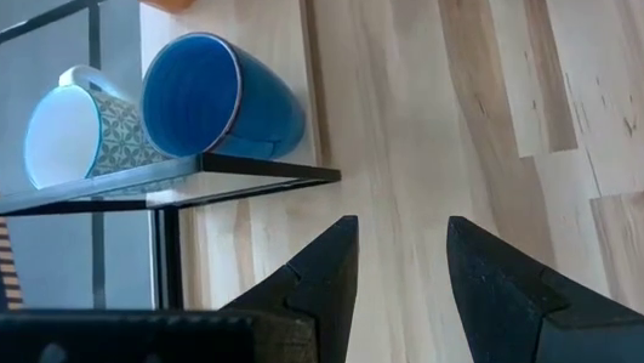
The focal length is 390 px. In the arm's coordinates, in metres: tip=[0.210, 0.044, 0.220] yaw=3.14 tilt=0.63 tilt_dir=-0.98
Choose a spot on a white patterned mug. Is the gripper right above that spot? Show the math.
White patterned mug: pixel (85, 140)
Spot straight below the gripper: (492, 230)
Gap right in the image ~ -0.267 m
Gap up in the image ~ 0.067 m
Image right, in the arm's axes = (cos(yaw), sin(yaw)) = (cos(3.14), sin(3.14)) = (-1.000, 0.002)
Image up, in the arm's axes = (-sin(yaw), cos(yaw)) = (-0.002, -1.000)
Move = gap right * image right + gap up * image up = -0.267 * (-1.000, 0.002) + 0.067 * (-0.002, -1.000) = (0.267, -0.068) m
New position = tip + move = (0.210, 0.044) + (0.267, -0.068) = (0.477, -0.024) m
Distance to move = sqrt(0.267**2 + (-0.068)**2) = 0.276 m
Lined up (within 0.02 m)? 0.276 >= 0.02, so no
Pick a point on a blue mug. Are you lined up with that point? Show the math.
Blue mug: pixel (220, 106)
Spot straight below the gripper: (492, 230)
Gap right in the image ~ -0.197 m
Gap up in the image ~ 0.101 m
Image right, in the arm's axes = (cos(yaw), sin(yaw)) = (cos(3.14), sin(3.14)) = (-1.000, 0.002)
Image up, in the arm's axes = (-sin(yaw), cos(yaw)) = (-0.002, -1.000)
Move = gap right * image right + gap up * image up = -0.197 * (-1.000, 0.002) + 0.101 * (-0.002, -1.000) = (0.197, -0.101) m
New position = tip + move = (0.210, 0.044) + (0.197, -0.101) = (0.407, -0.057) m
Distance to move = sqrt(0.197**2 + (-0.101)**2) = 0.221 m
Lined up (within 0.02 m)? 0.221 >= 0.02, so no
